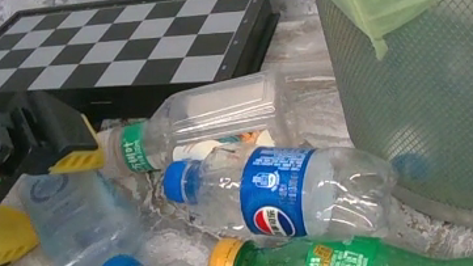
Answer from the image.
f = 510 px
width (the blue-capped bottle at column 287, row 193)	5 centimetres
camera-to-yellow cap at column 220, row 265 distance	28 centimetres
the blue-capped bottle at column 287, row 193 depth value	30 centimetres
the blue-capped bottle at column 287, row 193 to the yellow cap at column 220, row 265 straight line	6 centimetres
